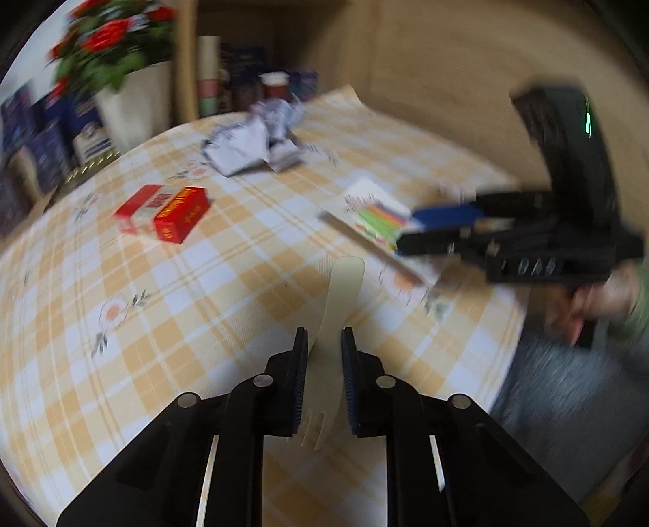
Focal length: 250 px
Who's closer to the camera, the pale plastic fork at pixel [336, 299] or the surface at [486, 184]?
The pale plastic fork at pixel [336, 299] is closer to the camera.

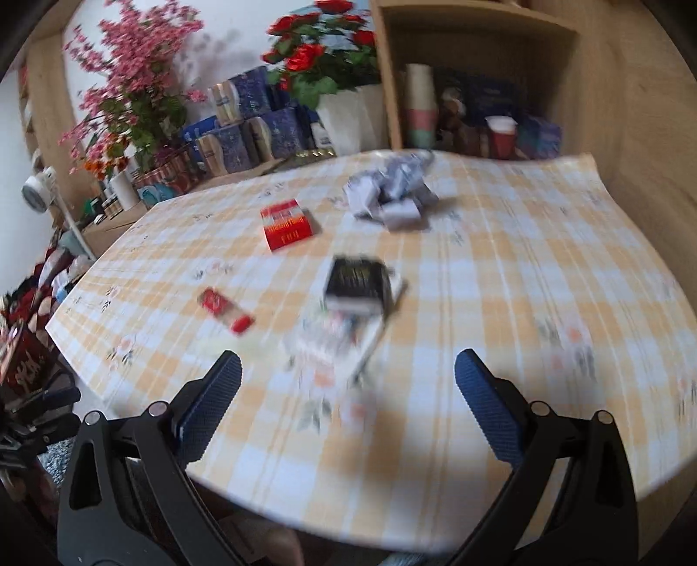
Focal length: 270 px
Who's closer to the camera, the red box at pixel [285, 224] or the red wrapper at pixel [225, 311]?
The red wrapper is closer to the camera.

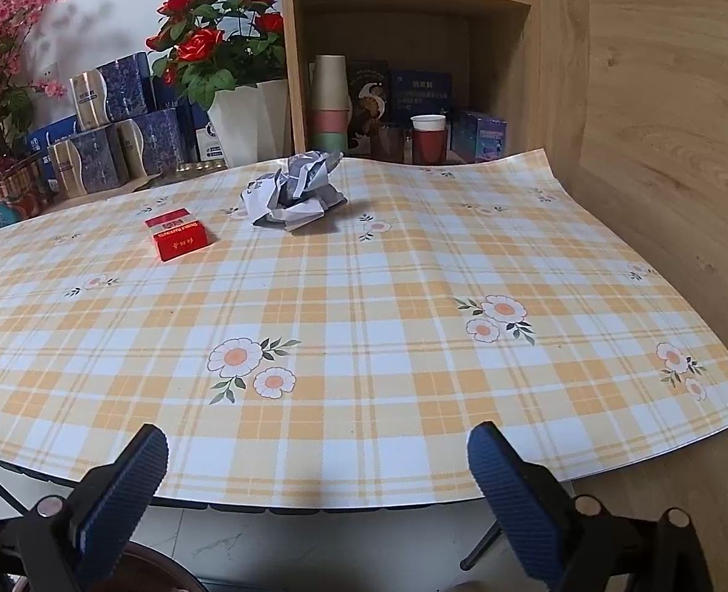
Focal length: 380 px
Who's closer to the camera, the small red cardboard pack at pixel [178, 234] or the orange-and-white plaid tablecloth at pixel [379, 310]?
The orange-and-white plaid tablecloth is closer to the camera.

